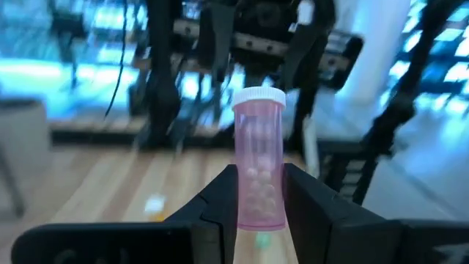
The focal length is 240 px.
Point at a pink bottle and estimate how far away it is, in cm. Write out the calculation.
Position in the image: (258, 101)
Edges: (259, 86), (259, 230)
Size in the image = 230 - 86 = 144 px
Real size: about 6.1 cm
Distance = focal length * real size / size in the image = 240 * 6.1 / 144 = 10.2 cm
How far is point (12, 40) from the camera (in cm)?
338.8
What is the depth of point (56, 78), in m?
3.526
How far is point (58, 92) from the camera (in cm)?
336.2
